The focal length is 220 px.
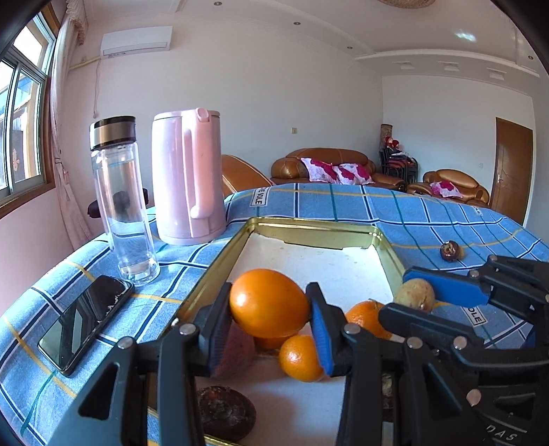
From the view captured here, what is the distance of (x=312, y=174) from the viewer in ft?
8.217

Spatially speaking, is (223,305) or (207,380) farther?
(207,380)

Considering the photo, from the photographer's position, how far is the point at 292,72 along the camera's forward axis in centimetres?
253.1

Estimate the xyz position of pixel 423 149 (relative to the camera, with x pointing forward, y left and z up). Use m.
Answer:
(3.346, -2.976, 1.507)

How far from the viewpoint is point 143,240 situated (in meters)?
0.240

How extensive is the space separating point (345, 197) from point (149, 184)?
88.03 inches

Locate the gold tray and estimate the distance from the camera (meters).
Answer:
(223,255), 0.227 meters

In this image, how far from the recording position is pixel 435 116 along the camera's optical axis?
9.592 ft

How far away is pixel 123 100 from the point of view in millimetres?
1557

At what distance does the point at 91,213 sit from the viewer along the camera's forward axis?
134.1 centimetres

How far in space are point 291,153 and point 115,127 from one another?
291.3 centimetres

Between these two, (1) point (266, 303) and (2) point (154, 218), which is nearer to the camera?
(1) point (266, 303)

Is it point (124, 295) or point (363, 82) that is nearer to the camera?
point (124, 295)

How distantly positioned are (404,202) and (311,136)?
2909 millimetres

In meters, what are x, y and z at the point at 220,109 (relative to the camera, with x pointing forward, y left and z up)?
(2.224, 0.623, 1.340)

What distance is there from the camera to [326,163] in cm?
276.5

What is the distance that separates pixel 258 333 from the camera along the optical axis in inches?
3.61

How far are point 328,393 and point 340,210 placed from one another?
360 millimetres
